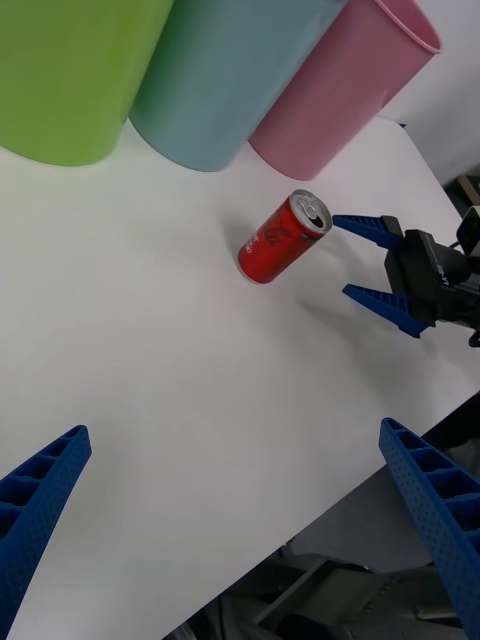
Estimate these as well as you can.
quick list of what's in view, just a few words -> soda can, colored bins, table, blue-fingered grippers
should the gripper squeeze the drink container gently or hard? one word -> Gently
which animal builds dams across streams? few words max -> the beaver
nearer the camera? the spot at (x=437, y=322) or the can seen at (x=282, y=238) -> the can seen at (x=282, y=238)
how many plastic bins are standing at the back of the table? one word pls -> Three
